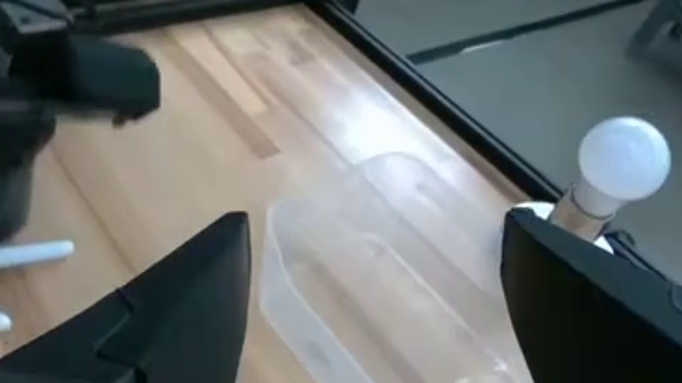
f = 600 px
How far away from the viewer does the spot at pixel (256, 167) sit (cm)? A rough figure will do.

Approx. 50 centimeters.

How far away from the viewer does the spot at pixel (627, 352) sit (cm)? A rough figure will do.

Approx. 7 centimeters.

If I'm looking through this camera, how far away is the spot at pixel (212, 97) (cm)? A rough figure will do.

Approx. 55 centimeters.

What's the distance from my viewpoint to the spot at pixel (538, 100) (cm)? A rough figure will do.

Approx. 239 centimeters.

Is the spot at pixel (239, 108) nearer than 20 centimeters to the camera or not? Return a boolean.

False

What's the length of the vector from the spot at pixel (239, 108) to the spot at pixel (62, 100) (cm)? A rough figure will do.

Approx. 33 centimeters.

